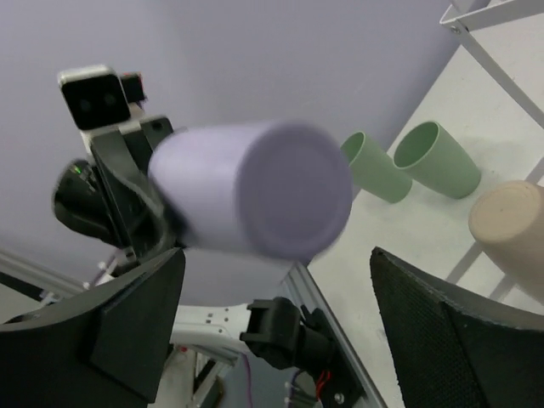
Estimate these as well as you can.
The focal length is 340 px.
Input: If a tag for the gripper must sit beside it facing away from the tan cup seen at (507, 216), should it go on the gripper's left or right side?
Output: left
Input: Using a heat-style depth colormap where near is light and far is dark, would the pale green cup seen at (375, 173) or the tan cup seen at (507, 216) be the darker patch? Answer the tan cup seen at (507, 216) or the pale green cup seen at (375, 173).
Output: the pale green cup
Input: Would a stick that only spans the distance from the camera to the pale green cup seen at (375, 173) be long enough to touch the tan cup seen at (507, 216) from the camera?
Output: yes
